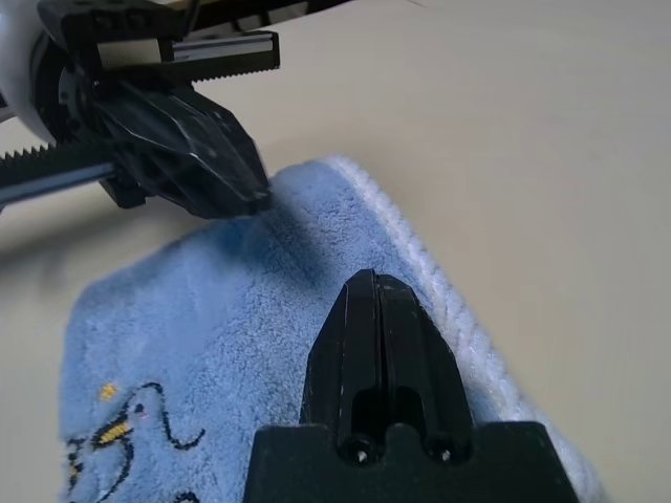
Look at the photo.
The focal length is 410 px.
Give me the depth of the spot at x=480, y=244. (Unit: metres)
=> 0.186 m.
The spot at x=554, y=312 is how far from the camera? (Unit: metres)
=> 0.155 m.
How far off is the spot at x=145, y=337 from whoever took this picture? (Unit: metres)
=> 0.161 m.
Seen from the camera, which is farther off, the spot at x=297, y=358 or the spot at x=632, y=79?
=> The spot at x=632, y=79.
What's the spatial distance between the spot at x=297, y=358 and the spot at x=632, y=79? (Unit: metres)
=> 0.308 m.
